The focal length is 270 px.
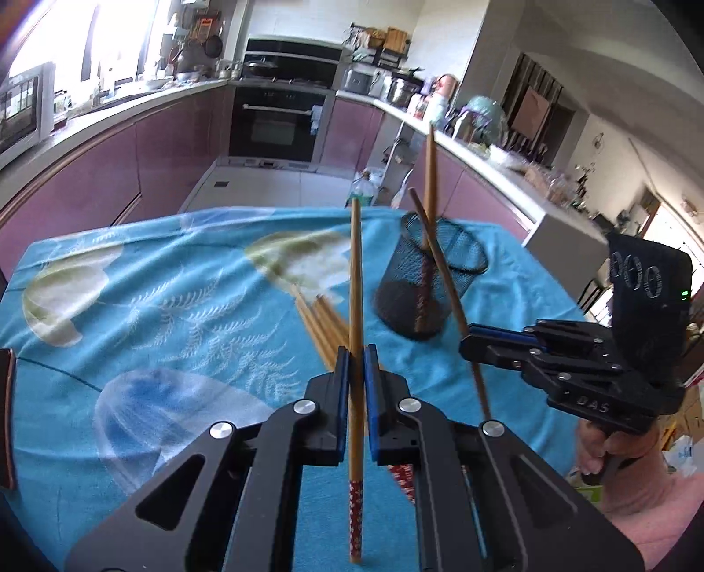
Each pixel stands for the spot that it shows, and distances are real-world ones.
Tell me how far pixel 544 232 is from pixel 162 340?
0.818 meters

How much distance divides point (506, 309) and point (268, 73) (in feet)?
8.050

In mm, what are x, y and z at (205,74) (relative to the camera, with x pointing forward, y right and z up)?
(1623, -1368, 1929)

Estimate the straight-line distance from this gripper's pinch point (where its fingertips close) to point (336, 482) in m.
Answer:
0.104

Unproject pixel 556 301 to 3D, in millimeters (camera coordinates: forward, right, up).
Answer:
(401, 376, -31)

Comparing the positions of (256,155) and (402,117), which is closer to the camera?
(402,117)

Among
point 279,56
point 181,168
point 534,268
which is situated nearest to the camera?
point 534,268

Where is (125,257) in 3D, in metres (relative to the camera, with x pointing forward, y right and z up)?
(0.223, -0.258, 0.031)

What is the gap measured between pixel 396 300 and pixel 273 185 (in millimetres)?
2005

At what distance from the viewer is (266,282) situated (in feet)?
0.868

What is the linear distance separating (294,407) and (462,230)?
0.789 ft

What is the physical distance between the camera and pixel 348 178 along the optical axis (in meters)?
2.378

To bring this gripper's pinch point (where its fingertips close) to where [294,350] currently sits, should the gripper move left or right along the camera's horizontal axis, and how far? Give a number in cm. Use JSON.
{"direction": "left", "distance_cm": 5.1}

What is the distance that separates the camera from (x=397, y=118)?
158.2cm

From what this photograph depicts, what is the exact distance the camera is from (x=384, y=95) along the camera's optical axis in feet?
6.241

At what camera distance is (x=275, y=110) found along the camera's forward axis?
1.804 metres

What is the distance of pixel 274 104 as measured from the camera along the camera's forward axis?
176.4 centimetres

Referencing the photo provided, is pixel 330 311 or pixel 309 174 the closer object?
pixel 330 311

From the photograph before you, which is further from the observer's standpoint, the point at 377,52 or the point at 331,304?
the point at 377,52

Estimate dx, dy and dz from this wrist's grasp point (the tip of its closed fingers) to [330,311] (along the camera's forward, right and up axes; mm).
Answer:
(131, -23, 8)

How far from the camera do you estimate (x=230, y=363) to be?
0.193 m

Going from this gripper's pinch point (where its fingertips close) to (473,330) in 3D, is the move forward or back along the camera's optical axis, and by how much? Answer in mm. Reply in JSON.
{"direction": "forward", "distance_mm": 37}

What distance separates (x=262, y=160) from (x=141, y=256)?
7.299 ft

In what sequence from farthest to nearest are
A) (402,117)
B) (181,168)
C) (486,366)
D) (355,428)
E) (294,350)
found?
(402,117)
(181,168)
(486,366)
(294,350)
(355,428)

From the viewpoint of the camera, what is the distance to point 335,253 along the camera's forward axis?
328mm

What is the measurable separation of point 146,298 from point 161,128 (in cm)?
113.5

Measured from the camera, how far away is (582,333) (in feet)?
0.495
